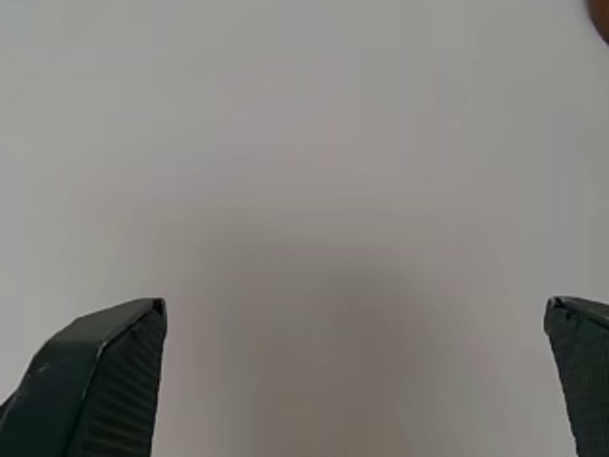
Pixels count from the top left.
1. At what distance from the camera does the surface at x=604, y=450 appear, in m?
0.089m
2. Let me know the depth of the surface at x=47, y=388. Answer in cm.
7.1cm
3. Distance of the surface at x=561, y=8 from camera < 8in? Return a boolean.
false
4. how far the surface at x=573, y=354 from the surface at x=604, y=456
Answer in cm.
1.5cm
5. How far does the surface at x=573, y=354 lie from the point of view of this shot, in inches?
3.9in
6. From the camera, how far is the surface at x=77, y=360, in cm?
7.5cm
